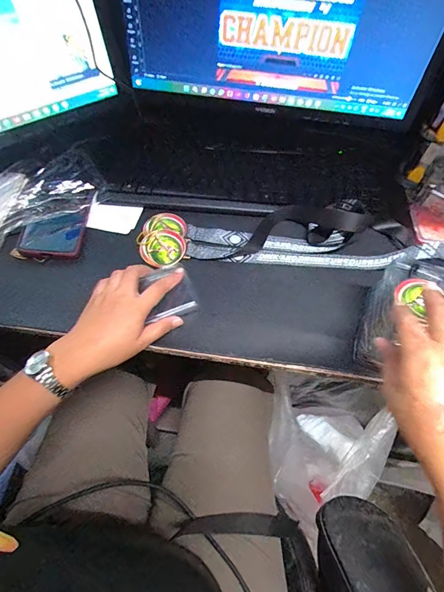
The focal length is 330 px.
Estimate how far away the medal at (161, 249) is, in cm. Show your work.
Opposite edges: (137, 248), (186, 248)
Actual size ≈ 7.0 cm
Size in the image = 186 − 137 = 49 px
Depth = focal length × actual size ÷ size in the image = 330 × 7.0 ÷ 49 = 47.1 cm
